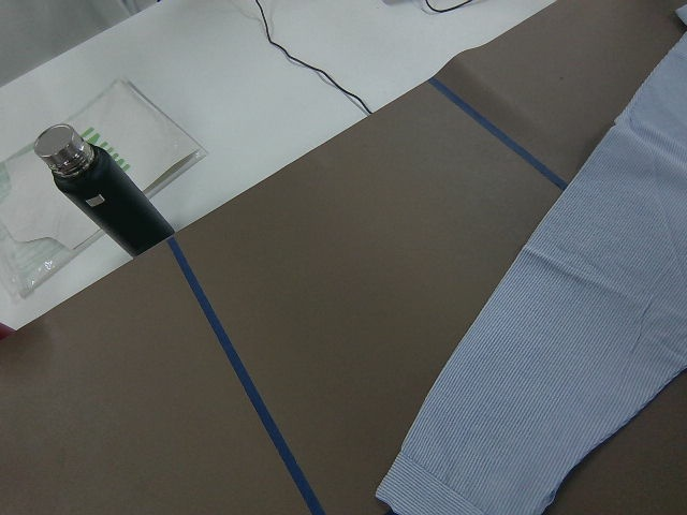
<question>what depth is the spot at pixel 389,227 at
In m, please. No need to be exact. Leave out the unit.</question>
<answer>0.57</answer>
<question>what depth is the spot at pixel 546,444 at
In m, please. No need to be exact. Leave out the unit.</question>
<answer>0.43</answer>
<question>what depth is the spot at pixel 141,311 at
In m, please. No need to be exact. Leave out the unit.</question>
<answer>0.57</answer>
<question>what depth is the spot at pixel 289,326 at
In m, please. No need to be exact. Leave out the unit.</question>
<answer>0.53</answer>
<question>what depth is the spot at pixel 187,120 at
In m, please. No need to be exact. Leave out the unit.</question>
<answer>0.87</answer>
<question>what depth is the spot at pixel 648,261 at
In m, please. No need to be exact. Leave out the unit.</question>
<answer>0.49</answer>
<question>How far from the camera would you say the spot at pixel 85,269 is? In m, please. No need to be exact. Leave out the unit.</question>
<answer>0.74</answer>
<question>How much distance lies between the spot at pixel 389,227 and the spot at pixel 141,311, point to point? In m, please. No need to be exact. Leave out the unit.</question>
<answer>0.30</answer>
